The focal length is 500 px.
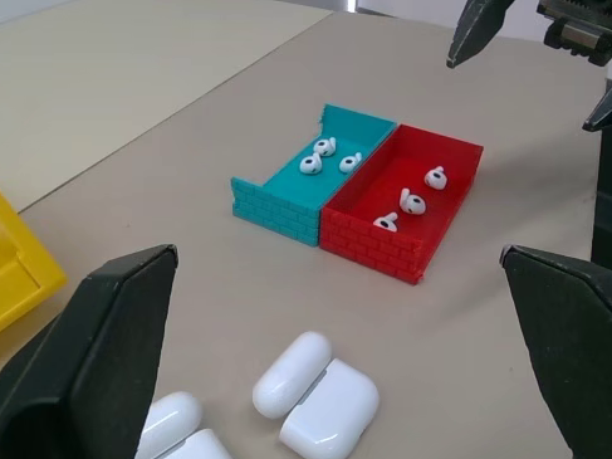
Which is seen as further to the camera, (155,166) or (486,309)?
(155,166)

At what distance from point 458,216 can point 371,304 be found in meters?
0.11

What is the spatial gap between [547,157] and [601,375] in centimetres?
39.1

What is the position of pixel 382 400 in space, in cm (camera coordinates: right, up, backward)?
(3.8, -8.4, -24.3)

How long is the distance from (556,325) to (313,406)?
0.15 meters

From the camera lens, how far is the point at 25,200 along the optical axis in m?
0.36

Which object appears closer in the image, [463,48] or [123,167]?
[463,48]

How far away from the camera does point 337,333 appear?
10.83 inches

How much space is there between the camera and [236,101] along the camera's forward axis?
0.50 meters

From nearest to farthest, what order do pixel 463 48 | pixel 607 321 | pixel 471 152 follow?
pixel 607 321, pixel 463 48, pixel 471 152

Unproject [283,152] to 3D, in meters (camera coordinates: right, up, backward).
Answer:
(-0.019, 0.065, -0.424)

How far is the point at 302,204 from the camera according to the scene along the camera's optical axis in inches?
12.25

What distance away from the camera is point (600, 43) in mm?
228

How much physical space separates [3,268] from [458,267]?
0.856ft

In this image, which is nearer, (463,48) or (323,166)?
(463,48)

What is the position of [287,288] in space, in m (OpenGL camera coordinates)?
(-0.011, -0.036, -0.303)

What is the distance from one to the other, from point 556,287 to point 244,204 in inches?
10.62

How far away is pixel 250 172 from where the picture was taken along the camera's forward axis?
1.312 feet

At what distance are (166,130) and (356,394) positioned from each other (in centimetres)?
31.8

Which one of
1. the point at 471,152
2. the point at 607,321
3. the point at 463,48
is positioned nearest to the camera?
the point at 607,321

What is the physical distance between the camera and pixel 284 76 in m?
0.56

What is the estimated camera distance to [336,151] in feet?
1.35

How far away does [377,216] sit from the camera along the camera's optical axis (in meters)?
0.35
